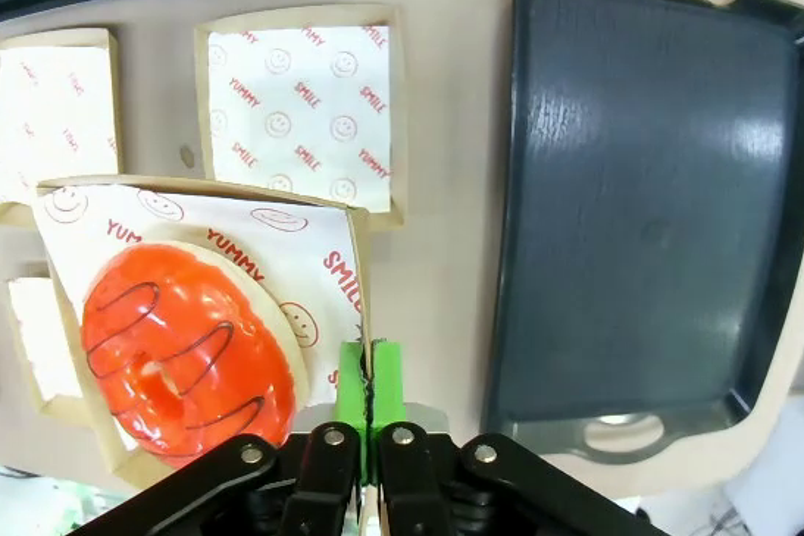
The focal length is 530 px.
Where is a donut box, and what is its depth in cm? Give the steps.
Location: (302, 87)
Opposite edges: (200, 120), (405, 116)
Size in pixels = √((405 - 200)² + (120 - 116)²) = 205 px
True size ≈ 14.4 cm
Depth = focal length · true size / size in pixels = 530 · 14.4 / 205 = 37.2 cm
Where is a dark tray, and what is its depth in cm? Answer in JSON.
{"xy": [668, 112], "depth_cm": 34.3}
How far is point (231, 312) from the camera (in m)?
0.140
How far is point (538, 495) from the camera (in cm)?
8.4
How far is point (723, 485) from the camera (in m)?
1.586
